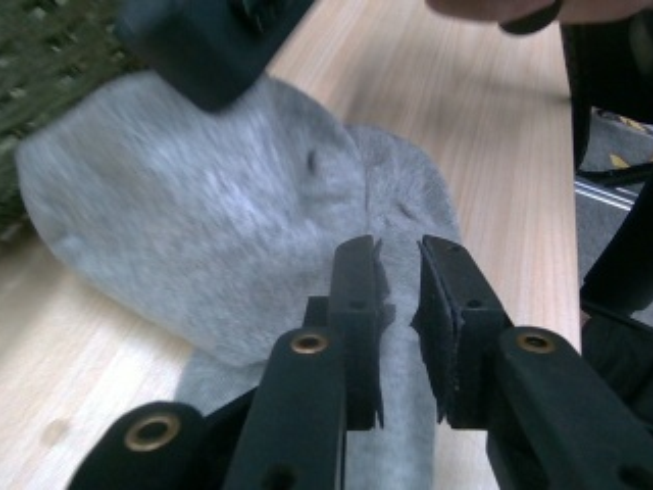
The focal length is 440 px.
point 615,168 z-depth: 1.19 metres
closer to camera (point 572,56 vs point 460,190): point 460,190
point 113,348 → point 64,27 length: 0.10 metres
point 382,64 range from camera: 0.23 metres
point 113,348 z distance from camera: 0.13 metres
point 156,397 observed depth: 0.13 metres
